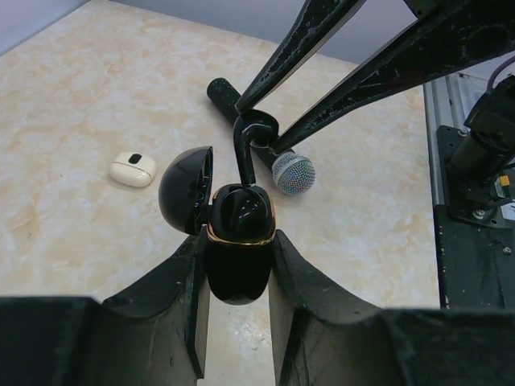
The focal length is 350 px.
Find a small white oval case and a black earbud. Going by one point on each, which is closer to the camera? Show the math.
Small white oval case: pixel (133, 169), depth ≈ 41.2 cm
Black earbud: pixel (243, 153), depth ≈ 13.9 cm
Comparison: 13.9 < 41.2
Closer: black earbud
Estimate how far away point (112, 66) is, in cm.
58.6
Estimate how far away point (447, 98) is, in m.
0.639
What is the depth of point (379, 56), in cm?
10.1
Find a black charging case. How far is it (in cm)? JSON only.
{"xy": [239, 257], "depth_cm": 10.7}
